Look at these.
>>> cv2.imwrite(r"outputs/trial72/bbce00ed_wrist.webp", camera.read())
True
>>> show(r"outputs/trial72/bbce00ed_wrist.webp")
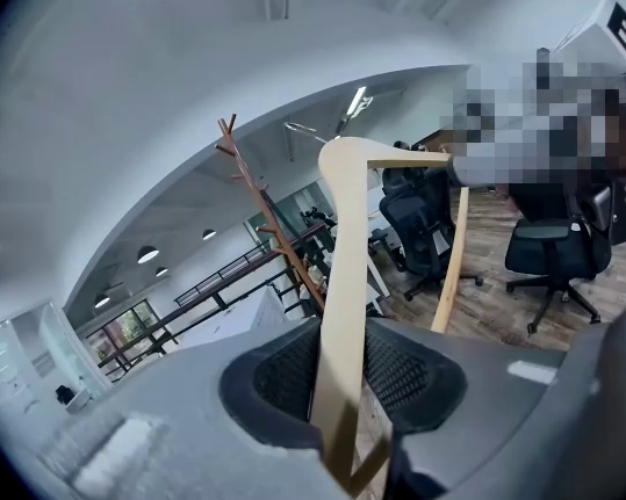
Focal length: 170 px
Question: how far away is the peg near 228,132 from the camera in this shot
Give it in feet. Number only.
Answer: 2.1

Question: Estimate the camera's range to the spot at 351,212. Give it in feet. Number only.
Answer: 0.4

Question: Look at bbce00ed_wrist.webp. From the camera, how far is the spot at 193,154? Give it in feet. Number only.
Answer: 4.3

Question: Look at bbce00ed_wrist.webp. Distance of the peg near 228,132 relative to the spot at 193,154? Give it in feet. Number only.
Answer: 3.4

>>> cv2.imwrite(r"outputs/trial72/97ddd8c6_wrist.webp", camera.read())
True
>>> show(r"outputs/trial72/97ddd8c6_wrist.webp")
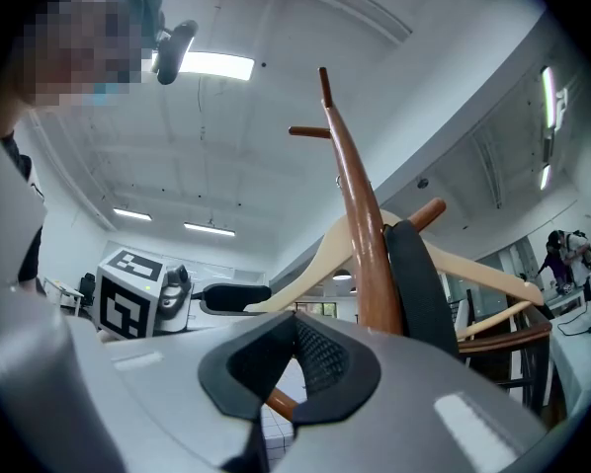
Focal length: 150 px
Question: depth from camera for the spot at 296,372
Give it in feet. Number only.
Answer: 2.9

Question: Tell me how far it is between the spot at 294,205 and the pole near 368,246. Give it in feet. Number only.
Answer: 10.9

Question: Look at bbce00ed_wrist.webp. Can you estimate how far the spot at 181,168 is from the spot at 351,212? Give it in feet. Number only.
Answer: 6.3

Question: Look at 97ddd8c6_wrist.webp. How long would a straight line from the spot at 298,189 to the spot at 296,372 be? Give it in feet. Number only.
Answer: 9.7

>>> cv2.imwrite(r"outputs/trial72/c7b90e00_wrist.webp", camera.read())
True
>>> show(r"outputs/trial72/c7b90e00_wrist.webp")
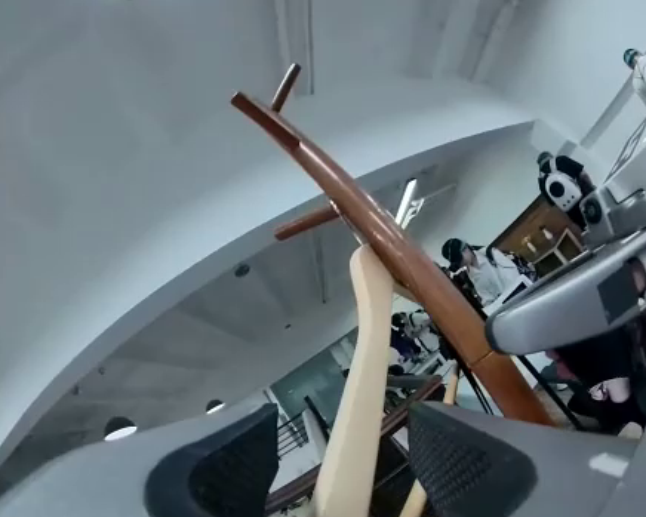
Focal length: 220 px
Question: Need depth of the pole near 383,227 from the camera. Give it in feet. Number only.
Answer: 0.6

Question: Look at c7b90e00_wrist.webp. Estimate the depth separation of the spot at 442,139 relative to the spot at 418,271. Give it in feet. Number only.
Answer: 4.6

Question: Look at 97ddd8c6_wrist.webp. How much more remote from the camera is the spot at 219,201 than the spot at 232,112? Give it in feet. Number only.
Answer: 5.5

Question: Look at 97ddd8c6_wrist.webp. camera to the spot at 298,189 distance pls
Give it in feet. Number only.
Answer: 10.0

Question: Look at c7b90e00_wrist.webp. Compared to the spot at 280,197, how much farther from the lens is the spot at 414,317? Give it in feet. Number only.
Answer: 4.6

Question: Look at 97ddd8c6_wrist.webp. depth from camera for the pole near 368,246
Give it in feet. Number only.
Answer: 0.4

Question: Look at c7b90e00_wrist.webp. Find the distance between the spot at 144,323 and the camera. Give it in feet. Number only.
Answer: 3.5

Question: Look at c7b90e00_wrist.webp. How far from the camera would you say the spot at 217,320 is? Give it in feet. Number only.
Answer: 12.1

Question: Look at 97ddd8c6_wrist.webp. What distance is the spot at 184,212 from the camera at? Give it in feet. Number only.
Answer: 11.7

